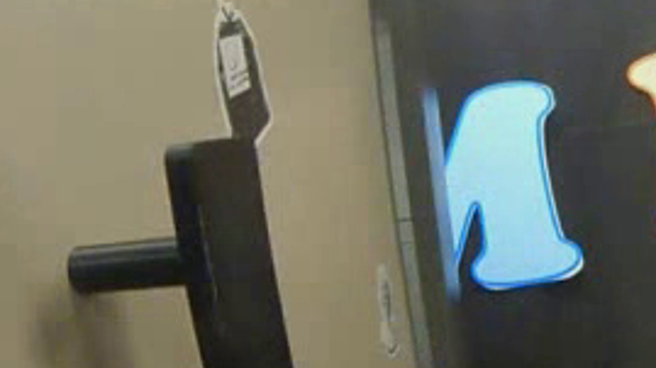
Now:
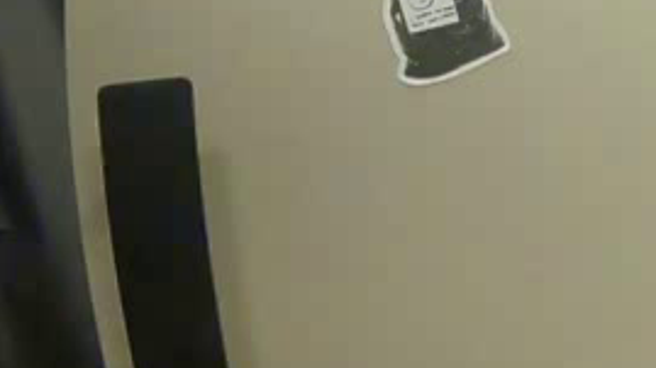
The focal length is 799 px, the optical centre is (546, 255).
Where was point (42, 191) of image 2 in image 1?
out of view
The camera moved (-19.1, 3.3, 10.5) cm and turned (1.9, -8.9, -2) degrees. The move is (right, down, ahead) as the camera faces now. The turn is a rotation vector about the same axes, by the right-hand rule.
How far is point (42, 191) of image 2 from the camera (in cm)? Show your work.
Same point in image 1: out of view, so can't triangulate
Estimated depth ≈ 90.8 cm
